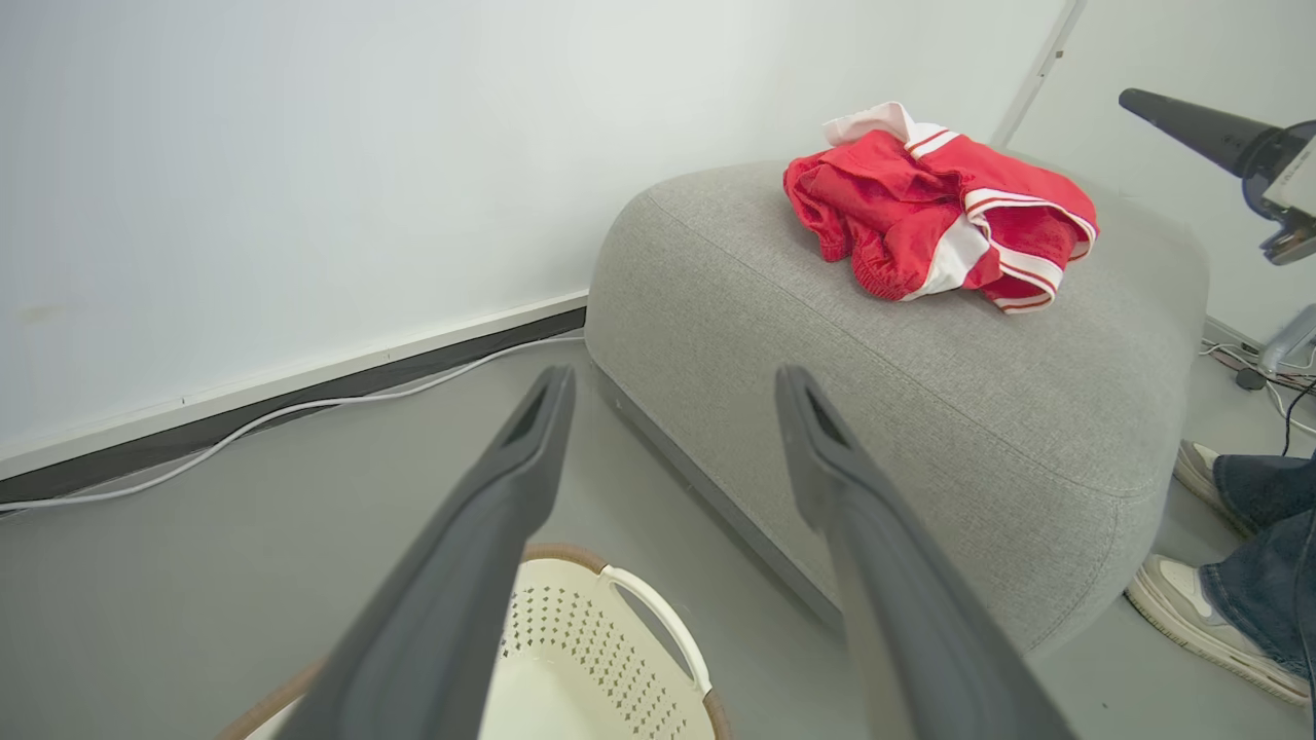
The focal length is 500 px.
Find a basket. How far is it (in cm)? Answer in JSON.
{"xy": [587, 685], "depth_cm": 40.8}
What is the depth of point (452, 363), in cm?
63.5
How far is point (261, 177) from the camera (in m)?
0.40
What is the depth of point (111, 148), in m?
0.33
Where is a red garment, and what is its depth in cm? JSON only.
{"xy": [948, 217], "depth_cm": 35.3}
